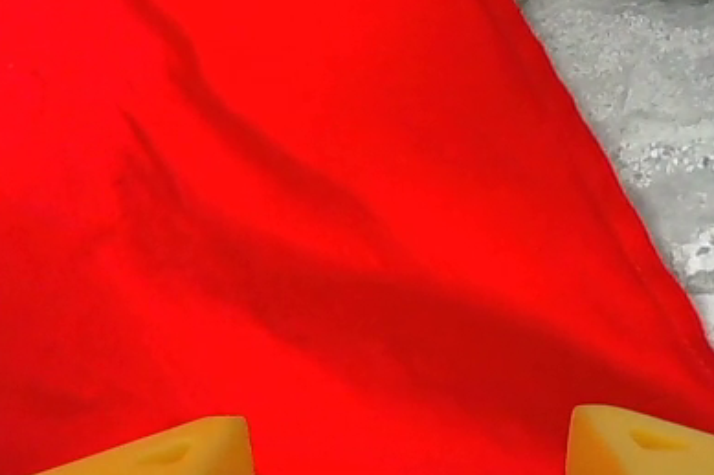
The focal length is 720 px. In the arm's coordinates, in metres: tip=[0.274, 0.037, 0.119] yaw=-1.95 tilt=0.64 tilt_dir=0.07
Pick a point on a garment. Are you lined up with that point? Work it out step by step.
Garment: at (200, 127)
Spot straight below the gripper: (525, 349)
Gap right in the image ≈ -0.098 m
Gap up in the image ≈ 0.067 m
Image right, in the arm's axes = (cos(yaw), sin(yaw)) = (cos(-1.95), sin(-1.95)) = (-0.370, -0.929)
Image up, in the arm's axes = (-sin(yaw), cos(yaw)) = (0.929, -0.370)
Move = gap right · image right + gap up · image up = -0.098 · (-0.370, -0.929) + 0.067 · (0.929, -0.370) = (0.099, 0.066) m
Goal = tip + move = (0.274, 0.037) + (0.099, 0.066) = (0.373, 0.103) m
Distance to move = √(0.099² + 0.066²) = 0.119 m
Lined up (within 0.02 m)? 0.119 ≥ 0.02, so no
